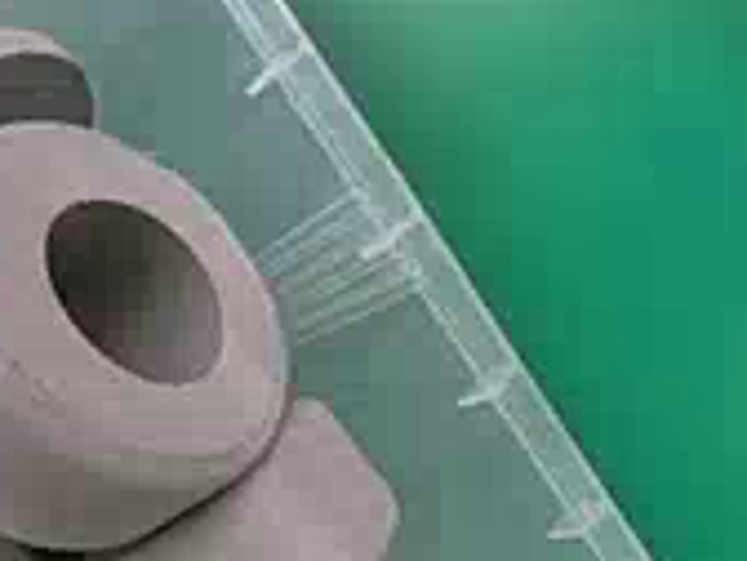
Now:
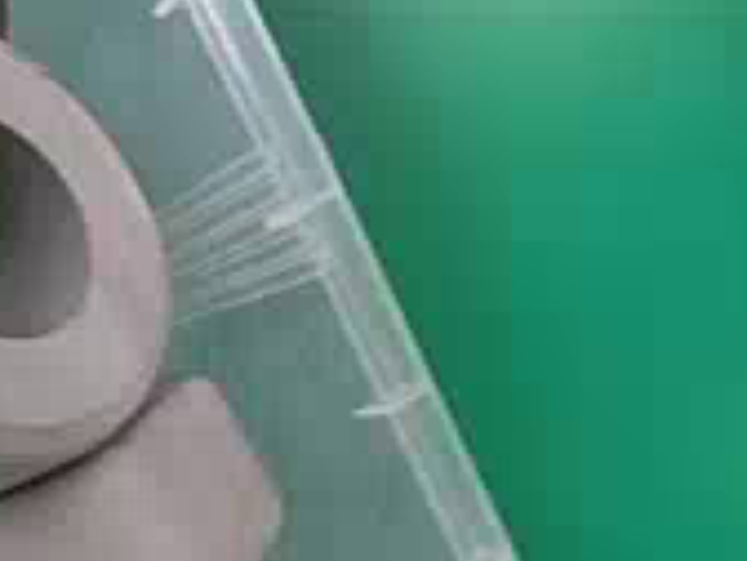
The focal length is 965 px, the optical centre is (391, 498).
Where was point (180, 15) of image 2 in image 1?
[270, 91]
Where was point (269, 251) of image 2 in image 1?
[367, 276]
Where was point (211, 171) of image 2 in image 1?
[309, 216]
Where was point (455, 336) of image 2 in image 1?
hidden
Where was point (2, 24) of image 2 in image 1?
[96, 121]
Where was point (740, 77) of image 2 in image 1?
[712, 49]
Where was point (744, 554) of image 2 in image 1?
out of view
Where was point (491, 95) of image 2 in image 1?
[493, 105]
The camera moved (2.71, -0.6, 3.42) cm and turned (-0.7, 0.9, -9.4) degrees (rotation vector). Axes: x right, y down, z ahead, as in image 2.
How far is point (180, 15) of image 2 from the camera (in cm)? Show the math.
In image 1: (270, 91)
Lens distortion: small
Without the rotation = (270, 91) rotated by (0.7, -0.9, 9.4) degrees = (324, 61)
Shift in x = 324 - 180 = 144 px
Pixels from centre = 324 - 391 = -67 px
Depth = (focal length · move right - pixels from centre · move ahead) / shift = (965 · 2.71 - (-67) · 3.42) / 144 = (2615.15 - (-229.14)) / 144 = 2844.29 / 144 = 19.8 cm
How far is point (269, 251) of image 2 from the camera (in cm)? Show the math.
In image 1: (367, 276)
Lens distortion: small
Without the rotation = (367, 276) rotated by (0.7, -0.9, 9.4) degrees = (389, 261)
Shift in x = 389 - 269 = 120 px
Pixels from centre = 389 - 391 = -2 px
Depth = (focal length · move right - pixels from centre · move ahead) / shift = (965 · 2.71 - (-2) · 3.42) / 120 = (2615.15 - (-6.84)) / 120 = 2621.99 / 120 = 21.8 cm
